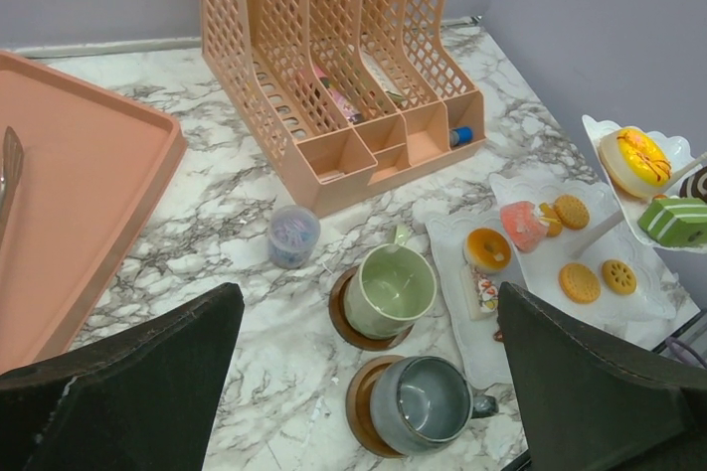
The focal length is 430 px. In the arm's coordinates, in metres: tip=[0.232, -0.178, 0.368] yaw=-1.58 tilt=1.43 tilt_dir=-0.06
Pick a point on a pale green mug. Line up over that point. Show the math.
Pale green mug: at (390, 294)
Going straight down, the gripper lands at: (271, 431)
Gap right in the picture ≈ 0.126 m
Gap up in the picture ≈ 0.163 m
Picture right, in the arm's axes = (cos(yaw), sin(yaw)) = (cos(-1.58), sin(-1.58)) = (-0.009, -1.000)
Picture up, in the arm's axes = (-sin(yaw), cos(yaw)) = (1.000, -0.009)
Move = gap right · picture right + gap up · picture up = 0.126 · (-0.009, -1.000) + 0.163 · (1.000, -0.009) = (0.162, -0.127) m
Goal = tip + move = (0.232, -0.178) + (0.162, -0.127) = (0.394, -0.305) m
Distance to move = √(0.162² + (-0.127)²) = 0.206 m
Lined up before the move (within 0.02 m)? 0.206 ≥ 0.02, so no
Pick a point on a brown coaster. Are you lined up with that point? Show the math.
Brown coaster: at (352, 336)
Going straight down, the gripper lands at: (271, 431)
Gap right in the picture ≈ 0.078 m
Gap up in the picture ≈ 0.103 m
Picture right, in the arm's axes = (cos(yaw), sin(yaw)) = (cos(-1.58), sin(-1.58)) = (-0.009, -1.000)
Picture up, in the arm's axes = (-sin(yaw), cos(yaw)) = (1.000, -0.009)
Move = gap right · picture right + gap up · picture up = 0.078 · (-0.009, -1.000) + 0.103 · (1.000, -0.009) = (0.102, -0.079) m
Goal = tip + move = (0.232, -0.178) + (0.102, -0.079) = (0.334, -0.257) m
Distance to move = √(0.102² + (-0.079)²) = 0.129 m
Lined up (within 0.02 m)? 0.129 ≥ 0.02, so no
